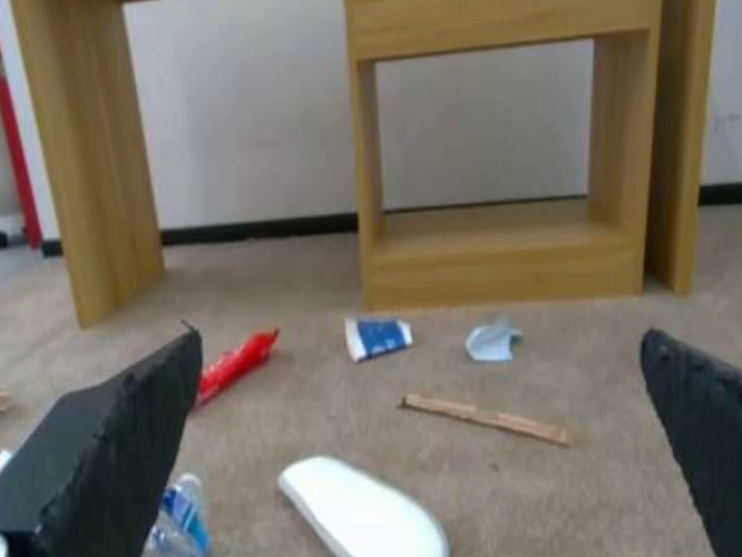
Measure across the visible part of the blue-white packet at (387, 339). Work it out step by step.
Actual size ≈ 12.5 cm
Opposite edges: (345, 339), (411, 339)
Size in the image = 411 - 345 = 66 px
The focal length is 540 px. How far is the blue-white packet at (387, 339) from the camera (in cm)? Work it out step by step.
Distance from the camera = focal length × actual size / size in the image = 540 × 12.5 / 66 = 102.3 cm
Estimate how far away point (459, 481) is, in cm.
67.9
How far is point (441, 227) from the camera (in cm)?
132.7
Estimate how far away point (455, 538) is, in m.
0.600
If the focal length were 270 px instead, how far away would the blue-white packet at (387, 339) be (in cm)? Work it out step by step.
Distance from the camera = focal length × actual size / size in the image = 270 × 12.5 / 66 = 51.1 cm
